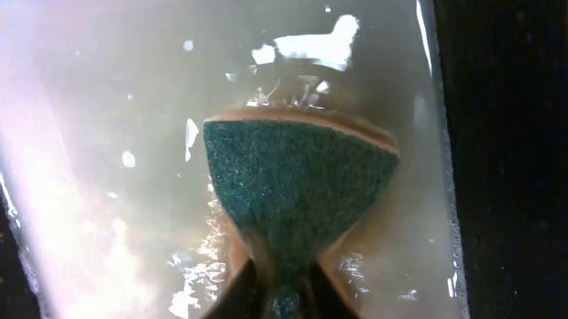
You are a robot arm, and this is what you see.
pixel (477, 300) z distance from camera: 9.9 cm.
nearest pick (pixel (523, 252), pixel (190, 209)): Pixel (523, 252).
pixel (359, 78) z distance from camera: 9.5 cm.
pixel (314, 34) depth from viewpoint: 9.3 cm.
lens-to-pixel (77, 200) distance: 11.3 cm.
